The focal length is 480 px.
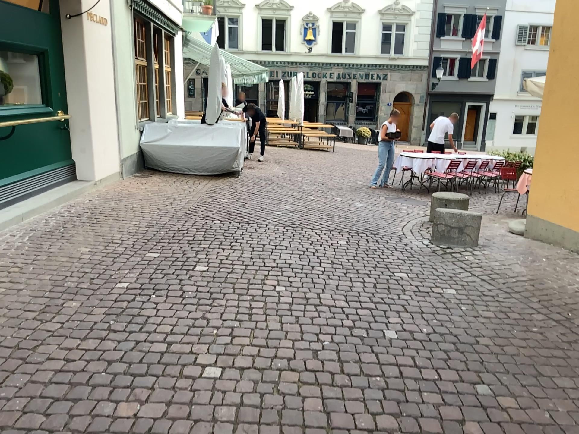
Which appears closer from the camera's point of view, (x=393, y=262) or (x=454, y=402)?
(x=454, y=402)

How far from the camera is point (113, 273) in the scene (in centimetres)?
375

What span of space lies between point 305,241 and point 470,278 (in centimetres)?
162

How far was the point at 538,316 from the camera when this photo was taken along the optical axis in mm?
3377

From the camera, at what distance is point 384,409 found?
7.35ft

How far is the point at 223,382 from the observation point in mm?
2391

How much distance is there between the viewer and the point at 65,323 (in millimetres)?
2914

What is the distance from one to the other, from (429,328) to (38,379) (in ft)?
7.42

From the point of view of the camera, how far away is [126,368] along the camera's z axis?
2.47 meters

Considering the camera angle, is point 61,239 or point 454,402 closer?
point 454,402

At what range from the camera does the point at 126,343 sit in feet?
8.89

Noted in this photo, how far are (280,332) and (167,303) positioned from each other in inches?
33.4

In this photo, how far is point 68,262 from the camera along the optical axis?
3.94 meters

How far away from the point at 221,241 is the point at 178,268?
882 millimetres

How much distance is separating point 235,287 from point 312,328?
32.8 inches

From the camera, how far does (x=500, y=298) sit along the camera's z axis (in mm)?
3672

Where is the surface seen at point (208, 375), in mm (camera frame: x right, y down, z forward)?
(-388, 801, 2439)

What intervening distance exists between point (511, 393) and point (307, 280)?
1748mm

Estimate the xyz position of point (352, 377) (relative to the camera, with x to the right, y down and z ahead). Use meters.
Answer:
(0.35, 0.83, 2.48)

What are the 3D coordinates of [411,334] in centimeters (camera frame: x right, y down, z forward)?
(79, 73, 299)
